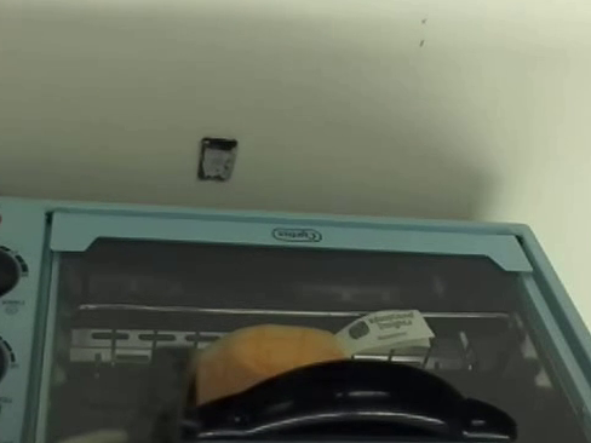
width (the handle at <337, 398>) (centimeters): 3.0
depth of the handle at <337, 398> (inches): 13.2
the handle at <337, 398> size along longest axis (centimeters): 10.6
